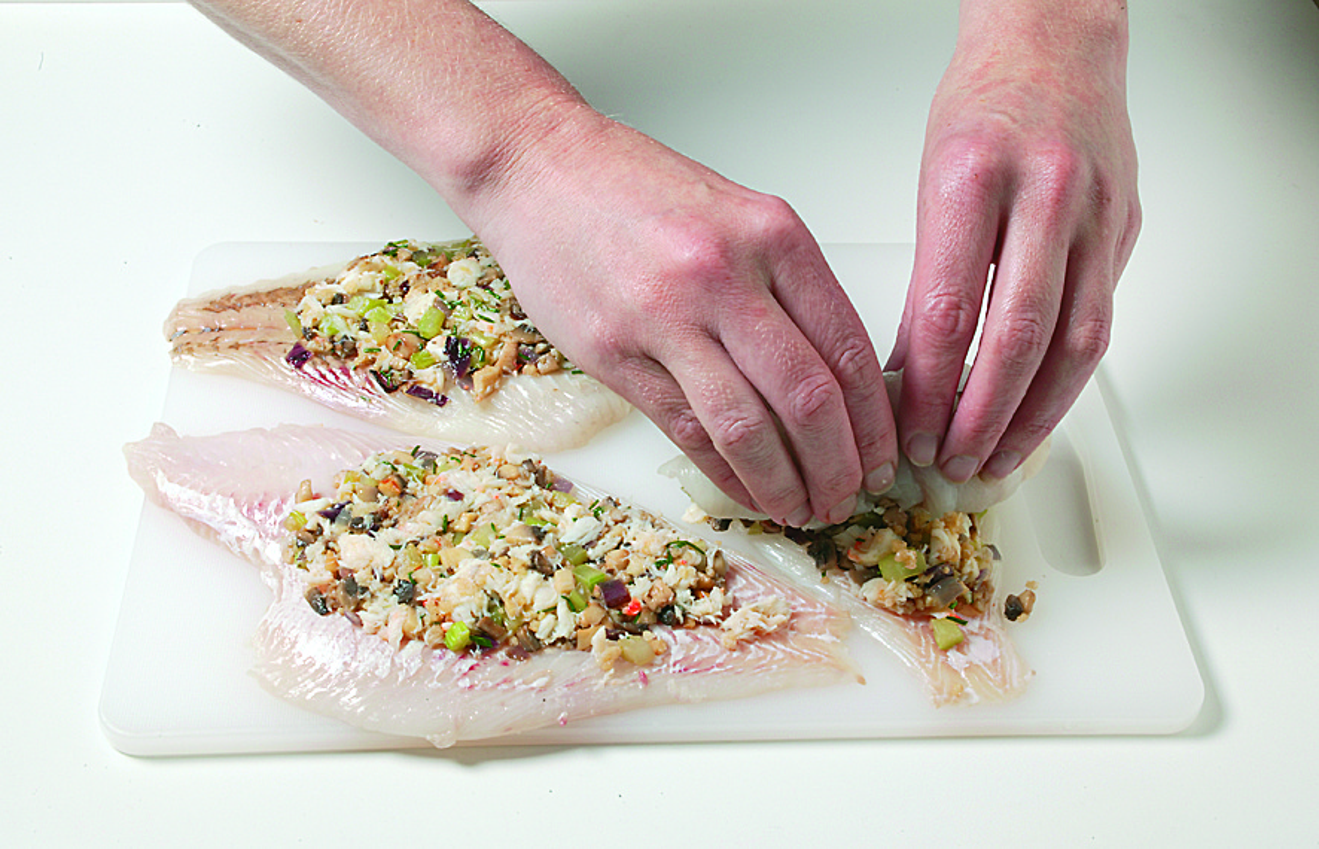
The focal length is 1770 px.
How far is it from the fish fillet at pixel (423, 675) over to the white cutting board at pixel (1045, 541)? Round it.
23 cm.
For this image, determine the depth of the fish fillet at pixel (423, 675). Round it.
59 cm.
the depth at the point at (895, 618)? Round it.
61 cm.
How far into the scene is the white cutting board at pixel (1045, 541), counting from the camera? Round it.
65 cm.
